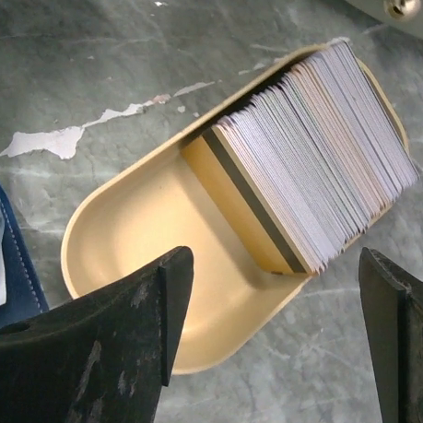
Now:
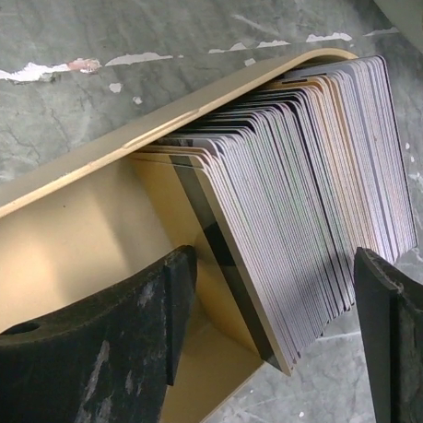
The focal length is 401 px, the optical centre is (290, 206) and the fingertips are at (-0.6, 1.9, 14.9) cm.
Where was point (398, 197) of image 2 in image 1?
[388, 140]
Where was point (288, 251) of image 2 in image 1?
[299, 185]
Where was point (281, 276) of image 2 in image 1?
[297, 203]
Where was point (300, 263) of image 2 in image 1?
[311, 194]
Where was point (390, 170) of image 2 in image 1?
[375, 120]
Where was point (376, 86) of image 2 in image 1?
[345, 61]
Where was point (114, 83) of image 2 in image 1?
[180, 106]
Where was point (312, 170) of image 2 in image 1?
[304, 126]
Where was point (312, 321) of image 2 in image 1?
[332, 241]
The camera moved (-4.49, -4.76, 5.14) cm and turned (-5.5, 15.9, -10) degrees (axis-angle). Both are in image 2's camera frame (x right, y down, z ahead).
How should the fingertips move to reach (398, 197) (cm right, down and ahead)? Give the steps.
Same point in image 1: (388, 140)
Lens distortion: small
Without the rotation = (388, 140) rotated by (5.5, -15.9, 10) degrees = (289, 111)
Shift in x = 289 - 398 = -109 px
Pixels from centre = 289 - 290 = -1 px
Depth = (focal length · move right - pixels from centre · move ahead) / shift = (401 · (-4.49) - (-1) · 5.14) / (-109) = (-1800.49 - (-5.14)) / (-109) = -1795.35 / (-109) = 16.5 cm
Right of the camera = (x - centre x) · depth / focal length = (398 - 290) · 16.5 / 401 = 4.4 cm
Down from the camera = (y - centre y) · depth / focal length = (197 - 206) · 16.5 / 401 = -0.4 cm
From the fingertips = (right, down, depth) - fingertips = (4.4, -0.4, 16.5) - (-0.6, 1.9, 14.9) = (5.0, -2.3, 1.6) cm
Between the fingers? no
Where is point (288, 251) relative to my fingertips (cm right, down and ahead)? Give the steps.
Same point in image 1: (299, 185)
Lens distortion: small
Without the rotation = (299, 185) rotated by (5.5, -15.9, 10) degrees = (193, 137)
Shift in y = 137 - 251 = -114 px
Pixels from centre = 137 - 206 = -69 px
Depth = (focal length · move down - pixels from centre · move ahead) / shift = (401 · (-4.76) - (-69) · 5.14) / (-114) = (-1908.76 - (-354.66)) / (-114) = -1554.1 / (-114) = 13.6 cm
Right of the camera = (x - centre x) · depth / focal length = (288 - 290) · 13.6 / 401 = -0.1 cm
Down from the camera = (y - centre y) · depth / focal length = (251 - 206) · 13.6 / 401 = 1.5 cm
From the fingertips = (right, down, depth) - fingertips = (-0.1, 1.5, 13.6) - (-0.6, 1.9, 14.9) = (0.5, -0.4, -1.3) cm
Between the fingers? maybe
